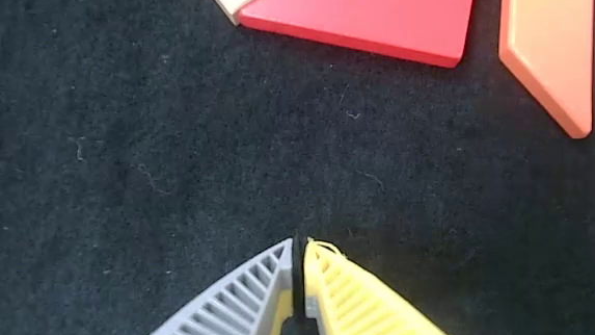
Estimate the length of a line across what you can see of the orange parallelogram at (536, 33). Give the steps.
Real size ~ 2.8 cm
Edge pixels: (500, 33), (592, 34)
Size in pixels = sqrt((592 - 500)**2 + (34 - 33)**2) = 92 px
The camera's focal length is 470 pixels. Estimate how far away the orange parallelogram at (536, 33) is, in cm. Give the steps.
Depth = focal length * real size / size in pixels = 470 * 2.8 / 92 = 14.3 cm
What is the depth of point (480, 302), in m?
0.133
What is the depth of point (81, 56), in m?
0.152
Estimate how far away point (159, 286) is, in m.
0.143
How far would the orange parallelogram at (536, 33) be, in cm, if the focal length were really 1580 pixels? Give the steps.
Depth = focal length * real size / size in pixels = 1580 * 2.8 / 92 = 48.1 cm
